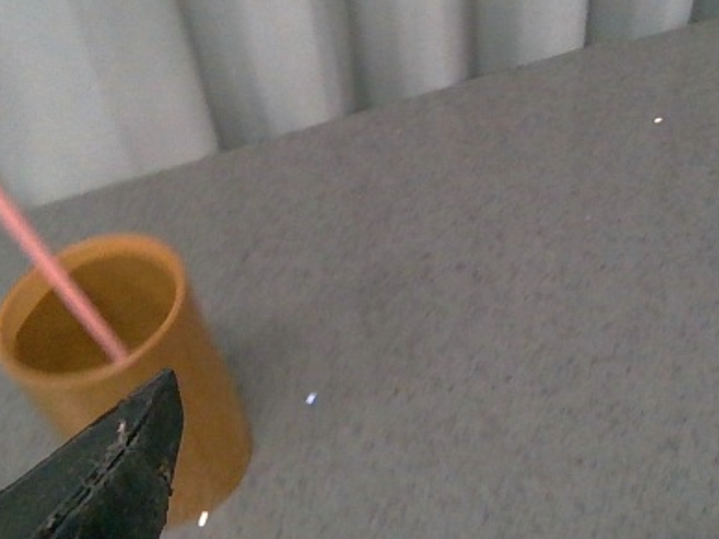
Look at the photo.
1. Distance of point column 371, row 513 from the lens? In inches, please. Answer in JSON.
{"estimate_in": 14.7}
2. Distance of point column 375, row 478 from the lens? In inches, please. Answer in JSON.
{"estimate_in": 15.2}
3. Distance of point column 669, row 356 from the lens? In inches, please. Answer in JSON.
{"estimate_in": 16.4}
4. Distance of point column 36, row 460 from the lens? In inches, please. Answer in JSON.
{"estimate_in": 16.4}
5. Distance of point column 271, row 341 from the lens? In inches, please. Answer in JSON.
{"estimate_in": 18.0}
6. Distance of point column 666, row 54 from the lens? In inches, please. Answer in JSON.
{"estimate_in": 25.1}
